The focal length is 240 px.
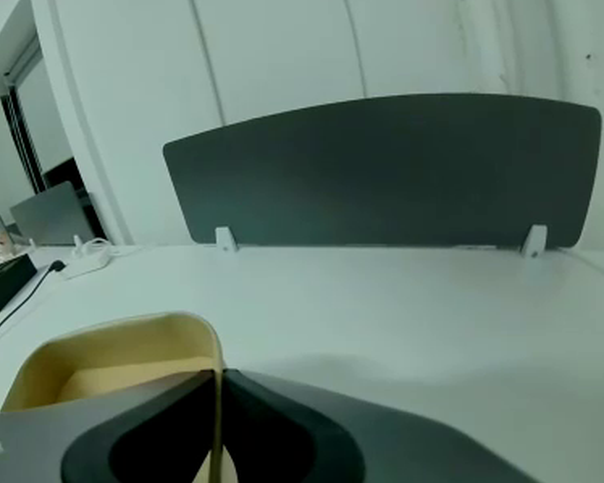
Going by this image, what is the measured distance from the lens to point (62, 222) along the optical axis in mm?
601

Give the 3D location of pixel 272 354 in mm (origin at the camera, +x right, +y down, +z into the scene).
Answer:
(-31, 138, 281)

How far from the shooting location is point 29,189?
33.05 inches

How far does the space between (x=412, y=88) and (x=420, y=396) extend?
488mm

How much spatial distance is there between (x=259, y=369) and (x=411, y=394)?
0.166 metres

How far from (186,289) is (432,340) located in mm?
387

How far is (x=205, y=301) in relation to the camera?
14.66 inches

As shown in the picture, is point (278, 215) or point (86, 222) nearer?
point (278, 215)

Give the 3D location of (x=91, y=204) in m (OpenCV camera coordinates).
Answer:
(-0.709, -0.143, 0.623)

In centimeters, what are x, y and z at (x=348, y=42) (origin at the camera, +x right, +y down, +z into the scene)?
(11.0, -36.8, 40.8)

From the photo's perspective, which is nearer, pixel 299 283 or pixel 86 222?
pixel 299 283

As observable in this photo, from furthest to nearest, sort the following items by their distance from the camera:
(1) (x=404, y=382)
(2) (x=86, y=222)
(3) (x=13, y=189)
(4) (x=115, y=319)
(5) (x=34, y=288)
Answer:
(3) (x=13, y=189) > (2) (x=86, y=222) > (5) (x=34, y=288) > (4) (x=115, y=319) > (1) (x=404, y=382)

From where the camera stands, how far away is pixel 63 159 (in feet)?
2.532

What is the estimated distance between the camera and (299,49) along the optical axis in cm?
42.0

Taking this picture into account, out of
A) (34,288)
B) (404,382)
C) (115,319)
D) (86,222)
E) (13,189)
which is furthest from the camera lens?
(13,189)

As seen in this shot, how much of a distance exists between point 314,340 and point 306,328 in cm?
2.2

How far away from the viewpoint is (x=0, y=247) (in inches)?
21.23

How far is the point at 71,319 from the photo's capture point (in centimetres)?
31.9

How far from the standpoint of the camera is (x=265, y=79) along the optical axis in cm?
45.3

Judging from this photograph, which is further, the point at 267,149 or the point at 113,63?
the point at 113,63

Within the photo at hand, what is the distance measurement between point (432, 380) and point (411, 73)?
0.487m

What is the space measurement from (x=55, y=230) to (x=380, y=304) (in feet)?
3.625

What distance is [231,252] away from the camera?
1.669 feet
